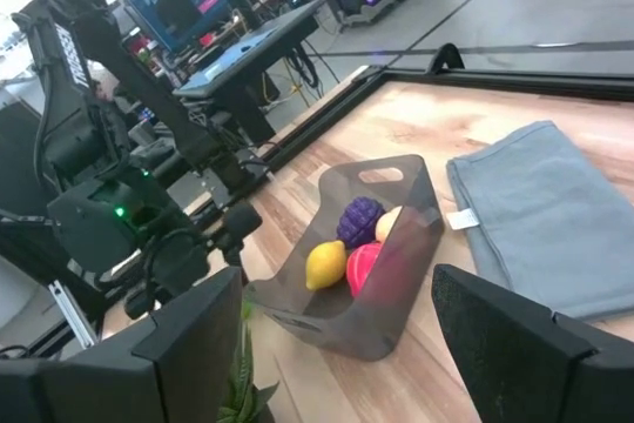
the yellow lemon near (325, 262) distance along gripper axis (inches):
10.6
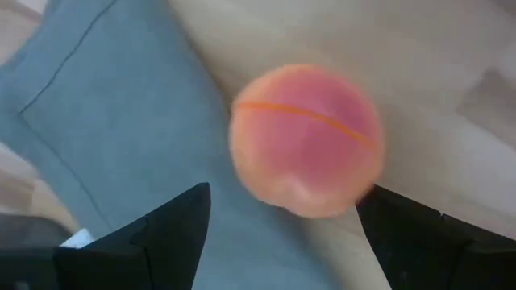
the grey-blue cloth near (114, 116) distance along gripper axis (inches):
0.8
